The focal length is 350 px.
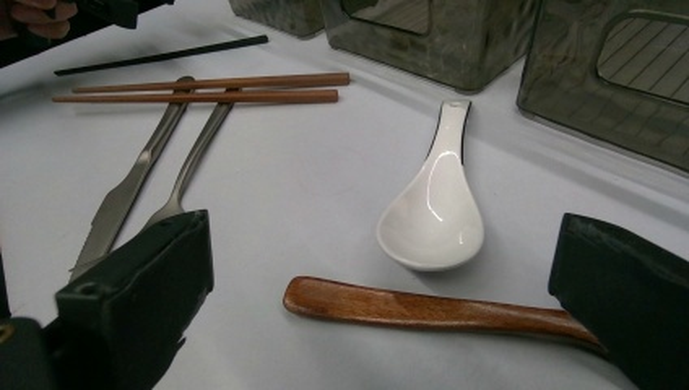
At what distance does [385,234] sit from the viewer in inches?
5.68

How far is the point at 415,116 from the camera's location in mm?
219

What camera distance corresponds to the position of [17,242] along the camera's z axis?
0.684ft

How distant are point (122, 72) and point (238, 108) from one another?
18.5 centimetres

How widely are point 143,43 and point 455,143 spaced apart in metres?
0.397

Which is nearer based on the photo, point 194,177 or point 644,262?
point 644,262

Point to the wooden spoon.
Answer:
(423, 309)

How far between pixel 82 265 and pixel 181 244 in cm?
15.4

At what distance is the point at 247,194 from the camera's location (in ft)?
0.655

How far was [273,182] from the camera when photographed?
0.202 meters

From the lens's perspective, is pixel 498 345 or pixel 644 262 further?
pixel 498 345

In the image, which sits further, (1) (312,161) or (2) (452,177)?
(1) (312,161)

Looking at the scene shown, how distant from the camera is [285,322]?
0.471 feet

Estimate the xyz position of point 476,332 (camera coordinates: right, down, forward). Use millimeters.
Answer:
(48, 50, 127)

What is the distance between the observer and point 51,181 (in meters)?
0.247

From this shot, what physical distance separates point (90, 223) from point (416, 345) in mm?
197

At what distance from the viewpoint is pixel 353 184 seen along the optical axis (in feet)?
0.621

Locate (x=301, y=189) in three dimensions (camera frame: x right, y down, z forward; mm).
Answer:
(-23, -3, 194)
